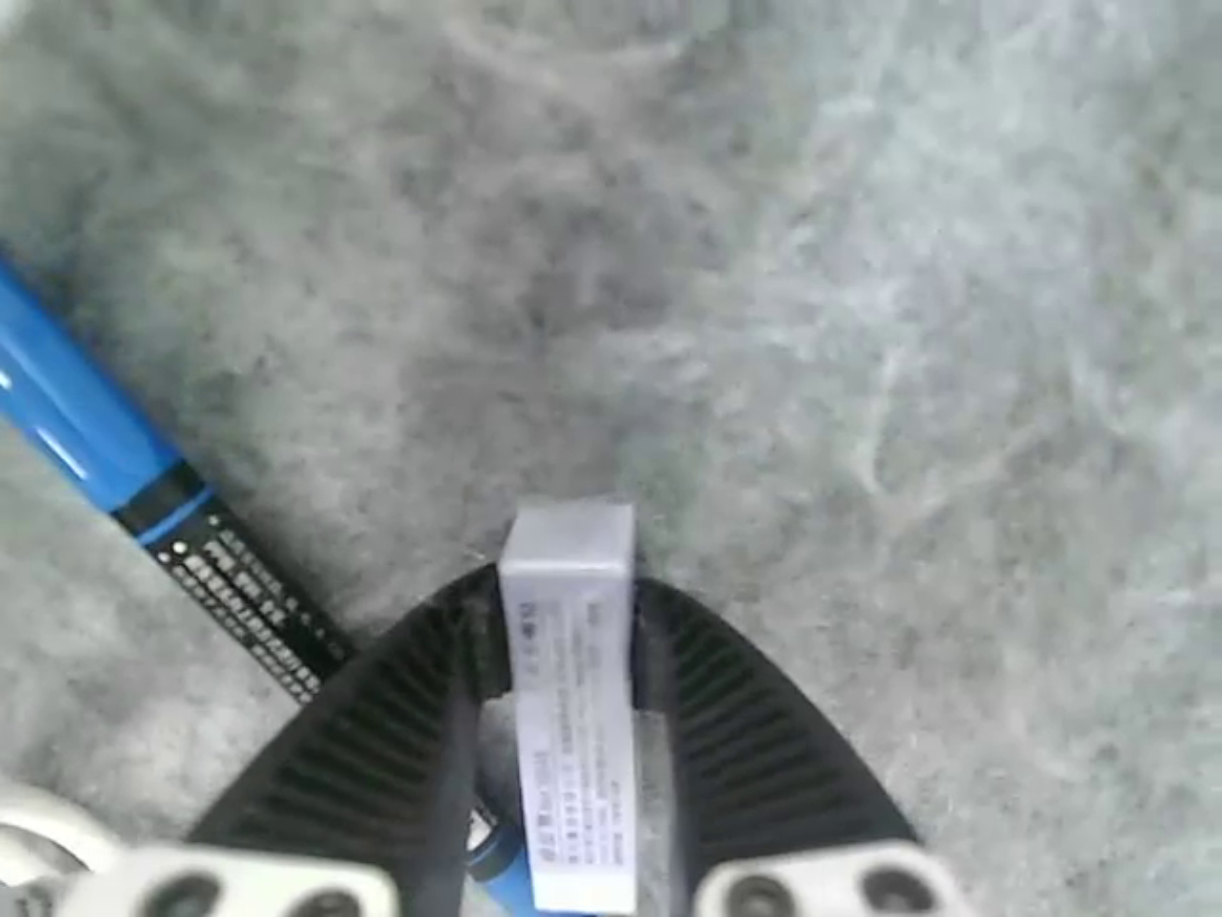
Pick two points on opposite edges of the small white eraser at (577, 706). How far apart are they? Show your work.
Physical size ≈ 1.7 cm
Edge pixels: (515, 707), (631, 706)
Apparent size = √((631 − 515)² + (707 − 706)²) = 116 px
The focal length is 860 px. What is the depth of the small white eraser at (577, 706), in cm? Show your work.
Depth = focal length × physical size / apparent size = 860 × 1.7 / 116 = 12.6 cm
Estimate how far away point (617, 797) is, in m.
0.129
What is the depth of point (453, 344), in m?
0.112
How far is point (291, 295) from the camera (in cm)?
10.9
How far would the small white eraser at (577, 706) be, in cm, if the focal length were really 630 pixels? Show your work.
Depth = focal length × physical size / apparent size = 630 × 1.7 / 116 = 9.2 cm
